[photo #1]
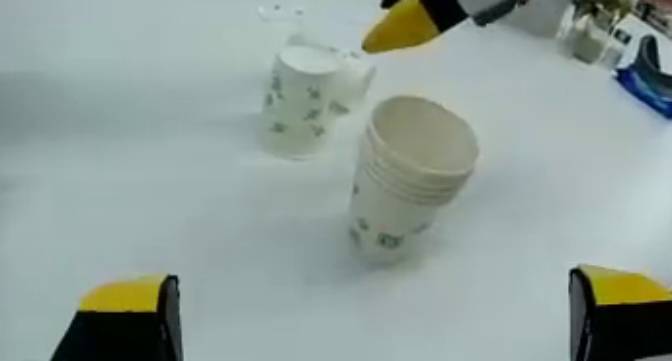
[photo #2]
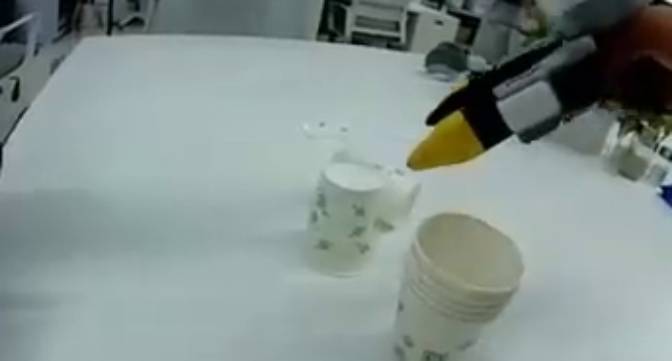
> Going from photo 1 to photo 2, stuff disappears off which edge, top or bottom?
bottom
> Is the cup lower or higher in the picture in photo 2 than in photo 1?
lower
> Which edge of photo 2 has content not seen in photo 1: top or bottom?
top
